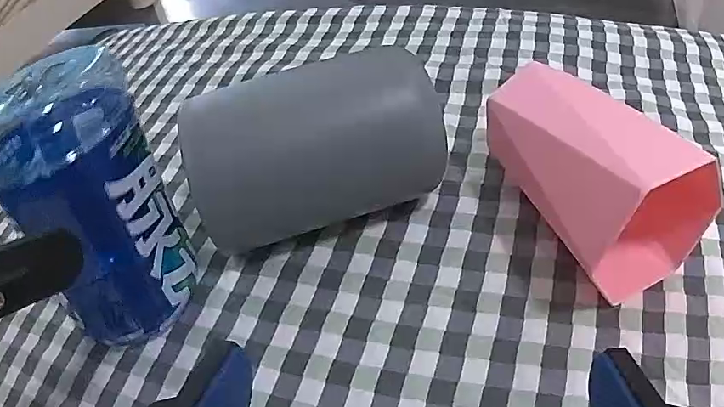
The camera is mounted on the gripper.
In the wrist camera's frame, what's the left/right, up/down and forward/back translation from the pink cup @ <602, 177> to the grey cup @ <313, 160>?
Options: right by 10.2 cm; up by 0.8 cm; forward by 2.7 cm | left by 10.2 cm; up by 0.8 cm; forward by 2.7 cm
Answer:
left by 10.2 cm; up by 0.8 cm; forward by 2.7 cm
With respect to the grey cup @ <313, 160>, is the blue cup @ <82, 197> on the right or the left as seen in the photo?
Options: right | left
Answer:
left
Quick check: is the grey cup @ <313, 160> too wide for fingers that open to 4.2 cm?
Options: Yes | No
Answer:
Yes
